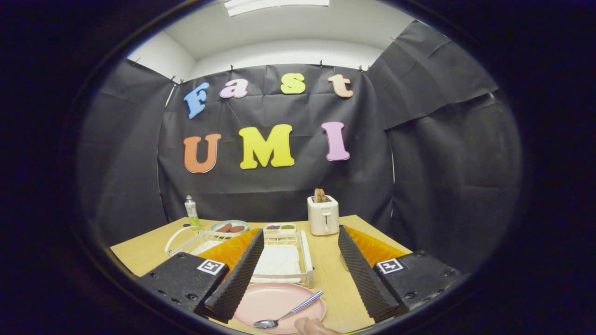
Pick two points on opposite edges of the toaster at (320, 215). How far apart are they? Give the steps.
Actual span ~ 12.7 cm
Endpoints: (307, 216), (338, 214)
Apparent span = sqrt((338 - 307)**2 + (216 - 214)**2) = 31 px
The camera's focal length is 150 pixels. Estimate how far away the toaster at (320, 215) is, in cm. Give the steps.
Depth = focal length * actual span / apparent span = 150 * 12.7 / 31 = 61.5 cm
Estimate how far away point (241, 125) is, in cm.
88.9
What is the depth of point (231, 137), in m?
0.878
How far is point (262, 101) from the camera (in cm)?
91.1
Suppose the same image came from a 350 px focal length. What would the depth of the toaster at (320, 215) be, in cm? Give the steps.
Depth = focal length * actual span / apparent span = 350 * 12.7 / 31 = 143.4 cm
